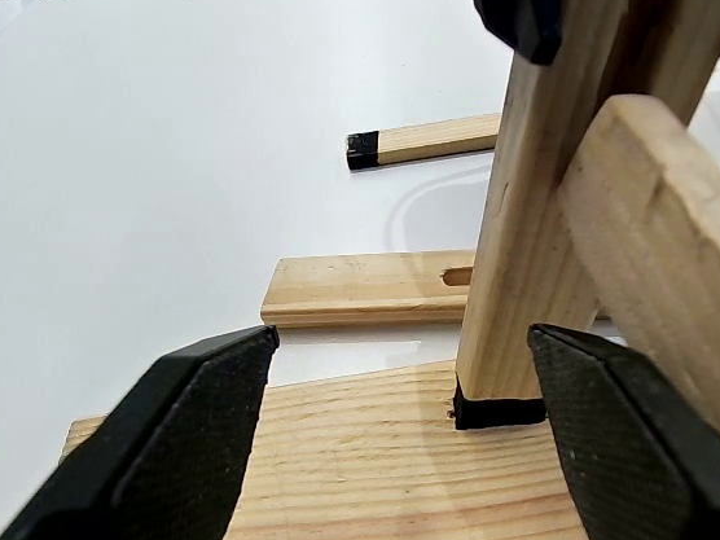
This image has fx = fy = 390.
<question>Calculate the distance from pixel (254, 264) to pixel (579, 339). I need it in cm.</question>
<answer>21.3 centimetres</answer>
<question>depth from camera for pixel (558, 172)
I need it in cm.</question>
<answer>8.9 centimetres</answer>
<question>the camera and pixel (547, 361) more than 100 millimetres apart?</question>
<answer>Nope</answer>
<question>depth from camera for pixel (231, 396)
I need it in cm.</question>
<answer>7.7 centimetres</answer>
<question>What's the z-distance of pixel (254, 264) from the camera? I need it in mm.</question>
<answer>256 millimetres</answer>
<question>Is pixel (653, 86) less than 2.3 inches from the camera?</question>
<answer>Nope</answer>
